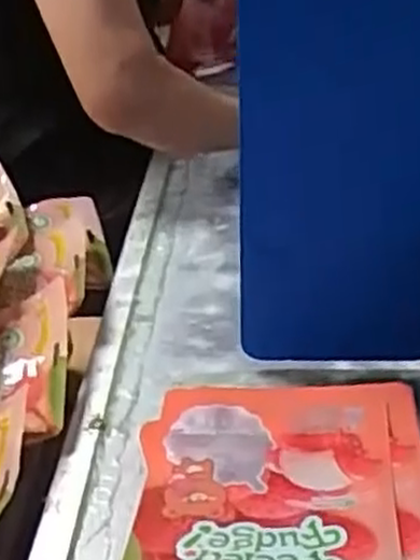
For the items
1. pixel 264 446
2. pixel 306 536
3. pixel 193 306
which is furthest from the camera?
pixel 193 306

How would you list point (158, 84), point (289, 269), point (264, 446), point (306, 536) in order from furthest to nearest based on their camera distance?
1. point (158, 84)
2. point (289, 269)
3. point (264, 446)
4. point (306, 536)

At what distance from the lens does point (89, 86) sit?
2.859 ft

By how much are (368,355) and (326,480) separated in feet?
0.561

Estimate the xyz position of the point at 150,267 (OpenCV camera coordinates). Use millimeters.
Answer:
(-57, -11, 806)

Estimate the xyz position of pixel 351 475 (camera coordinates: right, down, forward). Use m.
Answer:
(0.091, 0.126, 0.522)

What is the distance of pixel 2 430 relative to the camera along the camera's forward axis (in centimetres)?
60.2

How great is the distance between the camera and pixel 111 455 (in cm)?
59.7

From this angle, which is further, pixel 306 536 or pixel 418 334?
pixel 418 334

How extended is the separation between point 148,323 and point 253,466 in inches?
9.42

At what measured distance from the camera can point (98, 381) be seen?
0.675m

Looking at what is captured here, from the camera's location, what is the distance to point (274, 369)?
675 mm

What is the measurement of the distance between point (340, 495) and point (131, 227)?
1.470 ft

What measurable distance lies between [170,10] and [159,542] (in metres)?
0.946

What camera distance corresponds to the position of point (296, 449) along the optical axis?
55.0cm

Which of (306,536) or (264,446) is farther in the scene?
(264,446)

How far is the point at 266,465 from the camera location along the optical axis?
53.4cm

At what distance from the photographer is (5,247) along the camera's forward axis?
2.514 ft

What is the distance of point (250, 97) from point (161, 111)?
0.392 meters

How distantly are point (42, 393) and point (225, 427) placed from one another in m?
0.150

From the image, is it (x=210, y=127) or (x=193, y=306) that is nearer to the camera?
(x=193, y=306)

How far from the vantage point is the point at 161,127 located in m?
0.887

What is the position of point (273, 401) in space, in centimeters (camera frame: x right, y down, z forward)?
(4.5, 8.6, 58.3)
